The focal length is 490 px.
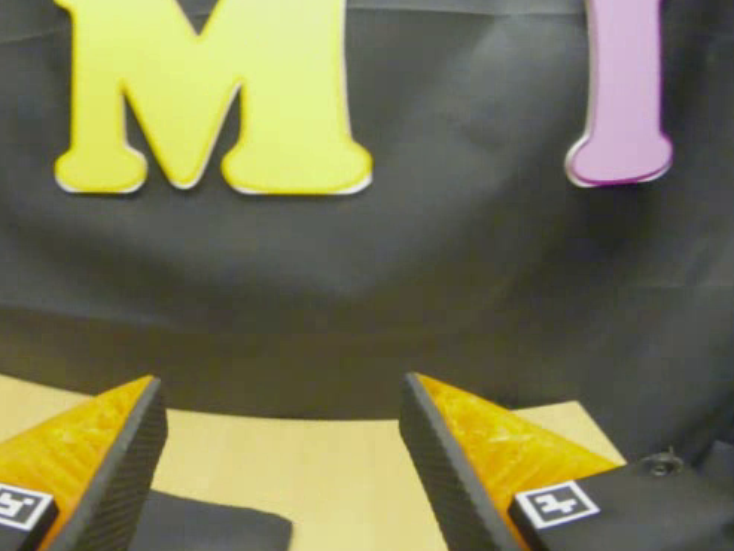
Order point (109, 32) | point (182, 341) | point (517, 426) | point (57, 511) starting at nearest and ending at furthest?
point (57, 511) → point (517, 426) → point (109, 32) → point (182, 341)

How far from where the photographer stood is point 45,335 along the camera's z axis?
0.608m

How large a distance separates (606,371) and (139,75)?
85.0cm

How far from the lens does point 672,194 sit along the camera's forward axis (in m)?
0.589

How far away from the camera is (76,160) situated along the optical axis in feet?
1.736

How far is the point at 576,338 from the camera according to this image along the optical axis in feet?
2.229

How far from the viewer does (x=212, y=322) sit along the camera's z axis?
2.029ft

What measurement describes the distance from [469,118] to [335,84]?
17.1 cm

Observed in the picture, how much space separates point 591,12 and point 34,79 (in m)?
0.771

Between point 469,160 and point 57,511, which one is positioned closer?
point 57,511

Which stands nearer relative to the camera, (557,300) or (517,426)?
(517,426)

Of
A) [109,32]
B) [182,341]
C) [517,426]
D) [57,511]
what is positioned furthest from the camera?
[182,341]

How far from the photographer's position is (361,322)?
63.8cm

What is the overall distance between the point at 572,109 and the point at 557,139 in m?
0.049

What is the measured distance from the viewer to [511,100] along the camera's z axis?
540mm

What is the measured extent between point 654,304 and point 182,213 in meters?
0.711

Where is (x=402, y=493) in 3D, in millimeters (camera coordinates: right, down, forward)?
(59, 329, 578)

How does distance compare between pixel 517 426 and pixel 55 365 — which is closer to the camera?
pixel 517 426

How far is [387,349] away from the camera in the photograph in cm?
66.1

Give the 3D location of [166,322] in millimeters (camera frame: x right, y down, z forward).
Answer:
(-269, 80, 614)

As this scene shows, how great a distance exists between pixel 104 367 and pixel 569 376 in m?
0.710

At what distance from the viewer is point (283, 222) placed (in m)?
0.579

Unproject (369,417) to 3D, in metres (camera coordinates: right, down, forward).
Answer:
(0.012, 0.253, 0.727)
